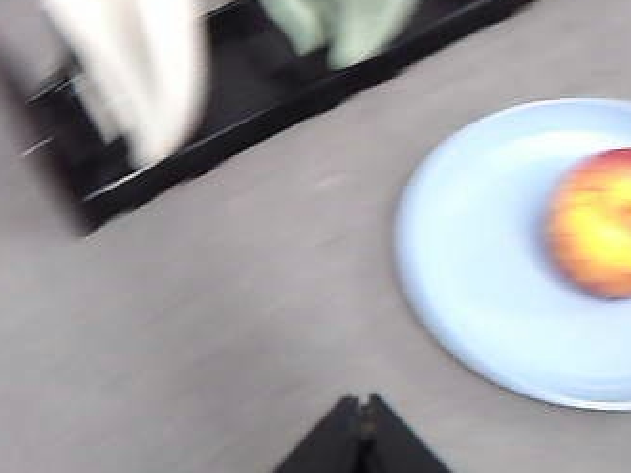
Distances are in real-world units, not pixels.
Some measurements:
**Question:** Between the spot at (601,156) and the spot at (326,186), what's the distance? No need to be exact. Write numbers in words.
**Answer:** one hundred sixty-two millimetres

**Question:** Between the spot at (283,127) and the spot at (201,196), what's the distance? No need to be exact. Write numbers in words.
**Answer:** seventy millimetres

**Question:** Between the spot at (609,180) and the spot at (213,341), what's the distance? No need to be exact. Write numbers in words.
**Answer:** two hundred twenty-eight millimetres

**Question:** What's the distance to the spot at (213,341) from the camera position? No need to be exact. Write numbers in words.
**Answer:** four hundred seventy-seven millimetres

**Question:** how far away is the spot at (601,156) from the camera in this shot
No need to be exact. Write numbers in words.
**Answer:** four hundred sixty-three millimetres

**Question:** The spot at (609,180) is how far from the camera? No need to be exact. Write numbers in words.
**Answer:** four hundred forty-eight millimetres

